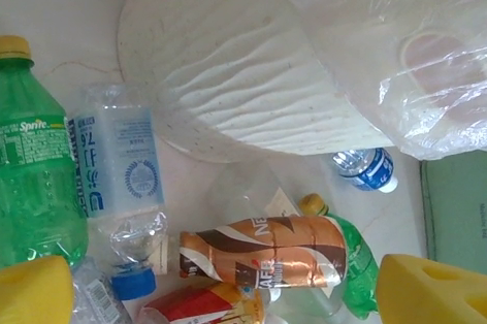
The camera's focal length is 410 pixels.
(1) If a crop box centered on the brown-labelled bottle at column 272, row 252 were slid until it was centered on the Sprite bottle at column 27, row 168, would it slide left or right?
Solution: left
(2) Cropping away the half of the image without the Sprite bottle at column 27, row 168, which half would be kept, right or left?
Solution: left
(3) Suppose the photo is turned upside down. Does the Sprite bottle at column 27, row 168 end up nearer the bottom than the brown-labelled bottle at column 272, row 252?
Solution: yes
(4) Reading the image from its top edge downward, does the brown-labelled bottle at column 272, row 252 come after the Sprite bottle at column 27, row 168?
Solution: yes
